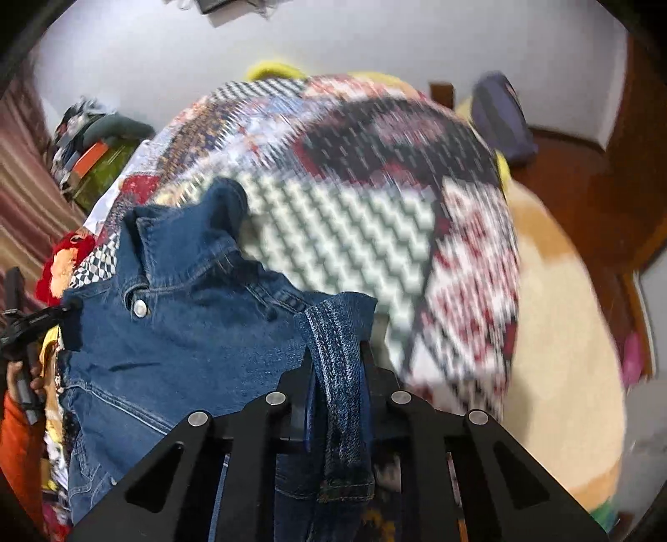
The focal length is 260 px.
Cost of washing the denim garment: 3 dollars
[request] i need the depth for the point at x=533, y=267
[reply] Somewhere near 15.2 cm.
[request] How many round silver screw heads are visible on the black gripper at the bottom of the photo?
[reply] Four screw heads
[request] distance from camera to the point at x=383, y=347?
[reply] Somewhere near 16.1 cm.
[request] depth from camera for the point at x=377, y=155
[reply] Its depth is about 25.3 cm.
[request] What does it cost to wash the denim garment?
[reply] 3 dollars
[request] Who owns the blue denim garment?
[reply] Can't tell from the photo
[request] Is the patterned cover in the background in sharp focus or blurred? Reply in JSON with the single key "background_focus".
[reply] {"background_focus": "blurred"}
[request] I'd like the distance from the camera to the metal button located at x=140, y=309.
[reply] Close to 19.2 cm.
